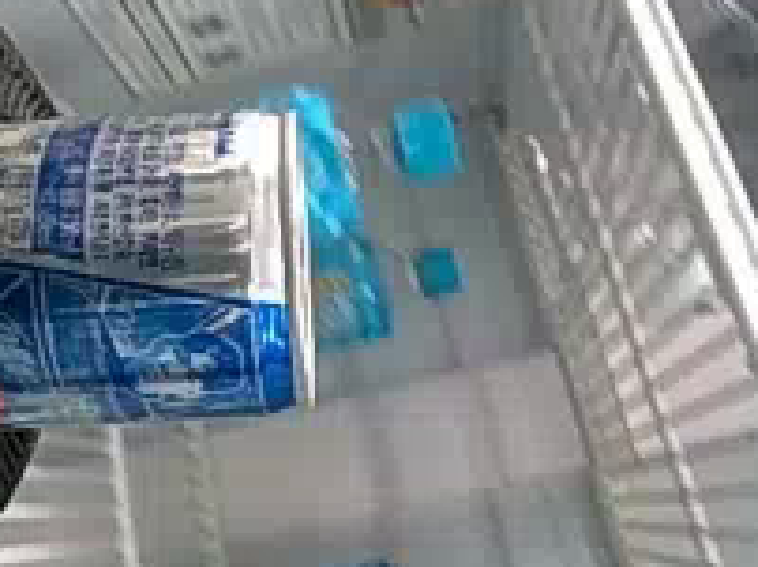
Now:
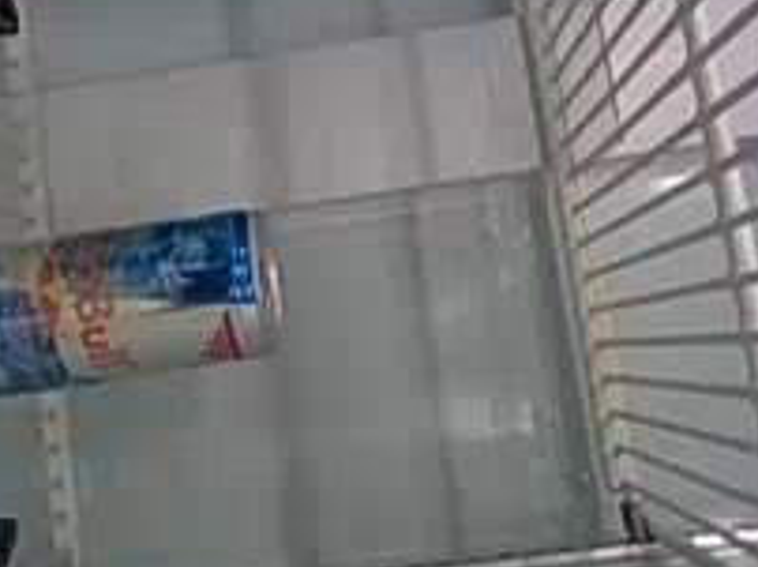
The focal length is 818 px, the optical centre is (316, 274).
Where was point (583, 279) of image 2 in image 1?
[629, 552]
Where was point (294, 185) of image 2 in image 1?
[403, 494]
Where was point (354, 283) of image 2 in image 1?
[455, 563]
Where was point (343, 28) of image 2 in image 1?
[424, 363]
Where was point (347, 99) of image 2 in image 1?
[434, 423]
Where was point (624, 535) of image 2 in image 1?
out of view
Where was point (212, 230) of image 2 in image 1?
out of view
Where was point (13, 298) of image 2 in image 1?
out of view
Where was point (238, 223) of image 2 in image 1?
out of view
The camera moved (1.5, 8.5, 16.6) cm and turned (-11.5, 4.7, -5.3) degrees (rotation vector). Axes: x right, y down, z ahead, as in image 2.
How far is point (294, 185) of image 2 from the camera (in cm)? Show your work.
In image 1: (403, 494)
Lens distortion: small
Without the rotation = (403, 494) rotated by (11.5, -4.7, 5.3) degrees = (321, 328)
Parallax in y = 328 - 185 = 143 px
Pixels from centre = 328 - 274 = 54 px
Depth = (focal length * move down - pixels from centre * move ahead) / parallax = (818 * 8.5 - 54 * 16.6) / 143 = (6953 - 896.4) / 143 = 6056.6 / 143 = 42.4 cm
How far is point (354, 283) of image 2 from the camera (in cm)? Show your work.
In image 1: (455, 563)
Lens distortion: small
Without the rotation = (455, 563) rotated by (11.5, -4.7, 5.3) degrees = (363, 394)
Parallax in y = 394 - 283 = 111 px
Pixels from centre = 394 - 274 = 120 px
Depth = (focal length * move down - pixels from centre * move ahead) / parallax = (818 * 8.5 - 120 * 16.6) / 111 = (6953 - 1992) / 111 = 4961 / 111 = 44.7 cm
